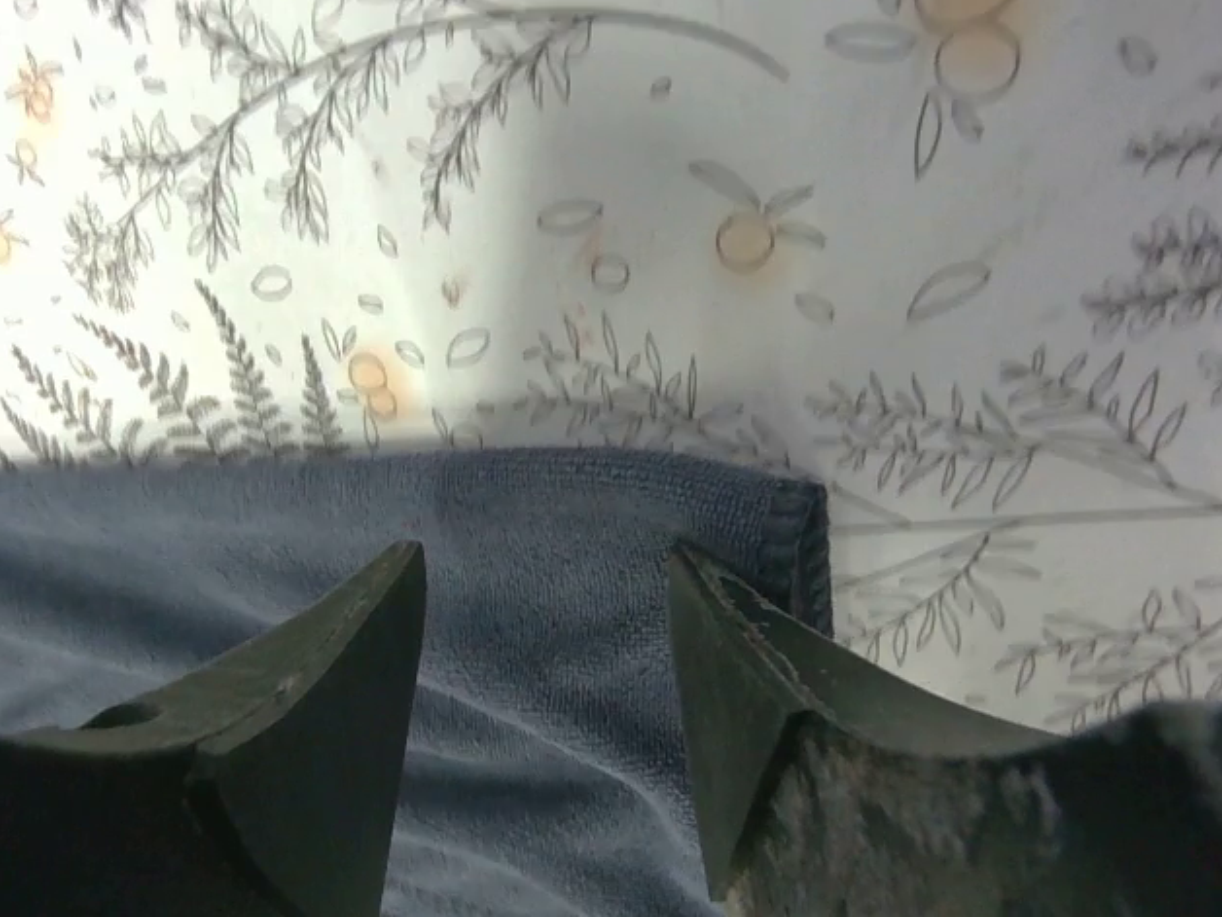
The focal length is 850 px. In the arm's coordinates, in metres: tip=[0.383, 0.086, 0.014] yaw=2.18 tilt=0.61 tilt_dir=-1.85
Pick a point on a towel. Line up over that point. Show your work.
Towel: at (10, 596)
Where the gripper would land: (578, 519)
Offset right in the image ~ -0.192 m
Offset up in the image ~ -0.069 m
Image right, in the arm's axes = (cos(yaw), sin(yaw)) = (cos(2.18), sin(2.18)) = (-0.572, 0.820)
Image up, in the arm's axes = (-sin(yaw), cos(yaw)) = (-0.820, -0.572)
Move = offset right * image right + offset up * image up = -0.192 * (-0.572, 0.820) + (-0.069) * (-0.820, -0.572) = (0.166, -0.118) m
New position = tip + move = (0.383, 0.086) + (0.166, -0.118) = (0.549, -0.032) m
Distance to move = sqrt(0.166**2 + (-0.118)**2) = 0.204 m
Lined up to begin with (within 0.02 m)? 0.204 >= 0.02, so no
